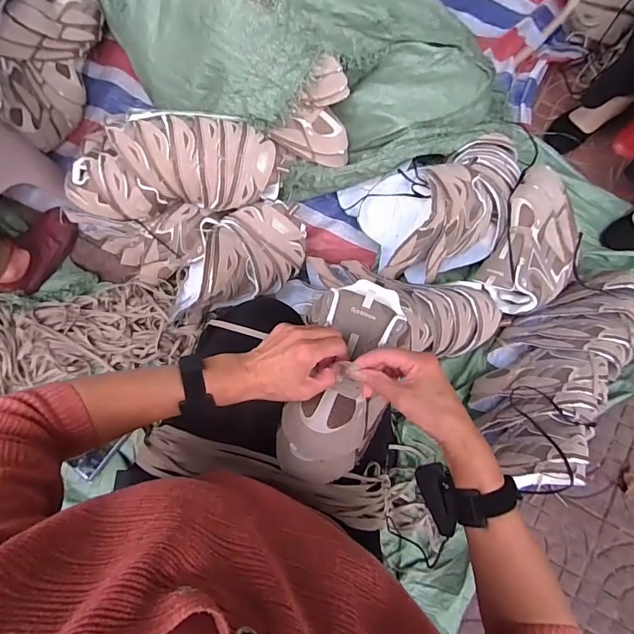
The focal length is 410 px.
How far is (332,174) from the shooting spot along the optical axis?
903mm

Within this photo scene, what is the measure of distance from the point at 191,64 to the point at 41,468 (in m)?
0.763

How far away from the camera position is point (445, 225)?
76.0 centimetres

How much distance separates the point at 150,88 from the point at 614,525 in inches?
51.92

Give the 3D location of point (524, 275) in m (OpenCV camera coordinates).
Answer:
(0.411, -0.083, 0.815)

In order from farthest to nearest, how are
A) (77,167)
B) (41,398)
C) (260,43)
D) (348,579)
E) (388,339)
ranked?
(77,167) > (260,43) > (388,339) > (41,398) > (348,579)

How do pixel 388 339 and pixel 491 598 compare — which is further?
pixel 388 339

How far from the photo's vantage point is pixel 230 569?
25.6 cm

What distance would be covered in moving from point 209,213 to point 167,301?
0.715 ft

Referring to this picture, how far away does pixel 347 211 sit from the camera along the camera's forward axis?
960 millimetres

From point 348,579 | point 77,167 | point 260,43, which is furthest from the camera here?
point 77,167

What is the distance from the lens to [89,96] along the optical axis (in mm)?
1064

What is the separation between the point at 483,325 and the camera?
80.1 centimetres

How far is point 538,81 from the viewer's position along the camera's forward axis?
1011 mm

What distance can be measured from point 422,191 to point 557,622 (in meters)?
0.716

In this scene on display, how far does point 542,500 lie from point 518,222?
0.567 metres

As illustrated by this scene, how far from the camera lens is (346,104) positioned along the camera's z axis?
2.917 ft

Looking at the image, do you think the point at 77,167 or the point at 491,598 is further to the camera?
the point at 77,167

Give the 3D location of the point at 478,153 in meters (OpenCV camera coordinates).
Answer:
(0.338, -0.344, 0.864)

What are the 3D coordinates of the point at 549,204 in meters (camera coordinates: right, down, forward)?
(0.460, -0.222, 0.814)

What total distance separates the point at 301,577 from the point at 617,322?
0.787 metres

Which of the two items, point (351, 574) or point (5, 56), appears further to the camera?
point (5, 56)

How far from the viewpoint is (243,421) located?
0.538 m
